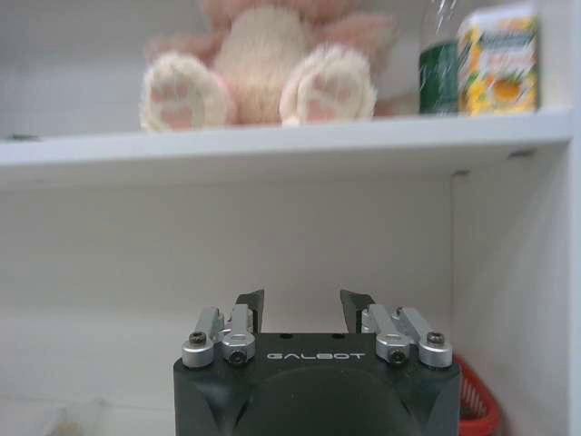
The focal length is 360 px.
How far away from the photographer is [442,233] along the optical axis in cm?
45.5

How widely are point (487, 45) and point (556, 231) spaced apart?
0.138 m

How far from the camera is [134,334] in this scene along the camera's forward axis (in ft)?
1.731

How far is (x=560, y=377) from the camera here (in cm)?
22.8

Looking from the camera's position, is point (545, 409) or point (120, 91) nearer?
point (545, 409)

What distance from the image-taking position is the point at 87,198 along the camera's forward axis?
21.03 inches

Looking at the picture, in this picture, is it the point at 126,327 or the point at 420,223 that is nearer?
the point at 420,223

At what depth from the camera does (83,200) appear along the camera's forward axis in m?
0.535

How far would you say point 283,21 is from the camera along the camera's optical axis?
366 mm

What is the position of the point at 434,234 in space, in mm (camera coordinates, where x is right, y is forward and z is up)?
(191, 458, -18)

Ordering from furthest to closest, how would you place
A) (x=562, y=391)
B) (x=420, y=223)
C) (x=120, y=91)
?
(x=120, y=91)
(x=420, y=223)
(x=562, y=391)

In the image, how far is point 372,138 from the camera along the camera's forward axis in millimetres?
236

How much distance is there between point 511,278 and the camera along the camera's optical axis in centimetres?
29.1

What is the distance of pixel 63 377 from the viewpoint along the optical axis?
0.550 metres

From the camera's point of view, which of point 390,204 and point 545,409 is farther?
point 390,204

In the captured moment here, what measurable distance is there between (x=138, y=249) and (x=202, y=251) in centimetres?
10.0

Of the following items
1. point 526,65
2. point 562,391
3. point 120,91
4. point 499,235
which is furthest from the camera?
point 120,91

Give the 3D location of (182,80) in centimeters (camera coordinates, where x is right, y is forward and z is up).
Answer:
(-7.8, 26.9, 10.7)

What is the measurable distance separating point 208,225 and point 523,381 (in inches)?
15.46

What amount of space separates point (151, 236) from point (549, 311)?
1.544 feet

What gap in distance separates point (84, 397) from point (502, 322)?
1.911ft

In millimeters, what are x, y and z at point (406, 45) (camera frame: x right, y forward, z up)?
(155, 456, 226)

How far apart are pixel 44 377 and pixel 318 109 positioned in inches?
23.52
